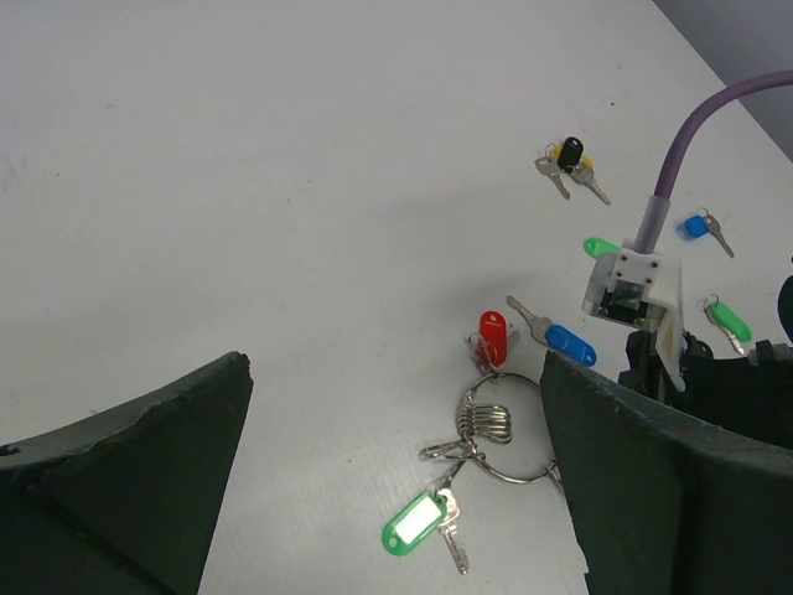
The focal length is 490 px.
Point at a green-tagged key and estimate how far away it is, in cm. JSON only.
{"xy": [423, 515], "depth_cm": 31.7}
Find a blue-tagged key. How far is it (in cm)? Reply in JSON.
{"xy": [552, 335], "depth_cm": 40.4}
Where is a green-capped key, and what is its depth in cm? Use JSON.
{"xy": [722, 315], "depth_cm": 46.2}
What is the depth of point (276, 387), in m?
0.333
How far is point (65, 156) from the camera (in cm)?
36.8
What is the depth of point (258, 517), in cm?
29.6
